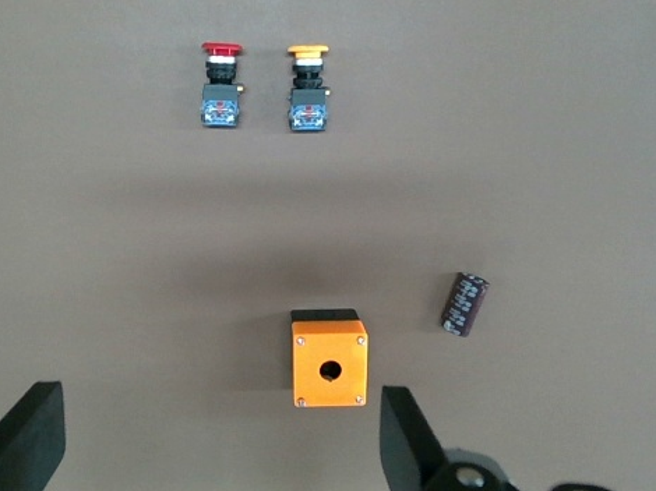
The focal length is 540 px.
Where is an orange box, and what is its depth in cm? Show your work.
Pixel: (330, 339)
Edges: (330, 310), (330, 406)
Span in pixels = 406 - 310 = 96 px
True span ≈ 9.6 cm
Depth = focal length · true span / span in pixels = 540 · 9.6 / 96 = 54.0 cm
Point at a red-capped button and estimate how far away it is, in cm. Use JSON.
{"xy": [214, 48], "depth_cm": 50.3}
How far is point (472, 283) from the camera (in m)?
0.56
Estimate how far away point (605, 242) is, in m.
0.57
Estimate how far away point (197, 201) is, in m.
0.56
